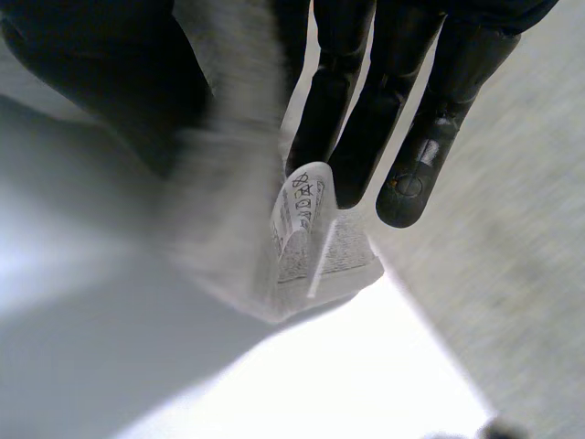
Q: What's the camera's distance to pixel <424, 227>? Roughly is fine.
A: I'd estimate 21 in.
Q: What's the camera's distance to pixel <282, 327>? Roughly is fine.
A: I'd estimate 11 in.
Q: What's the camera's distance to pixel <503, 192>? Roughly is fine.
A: I'd estimate 19 in.
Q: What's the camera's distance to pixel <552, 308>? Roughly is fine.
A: I'd estimate 19 in.
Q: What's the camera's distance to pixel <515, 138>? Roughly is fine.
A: I'd estimate 19 in.
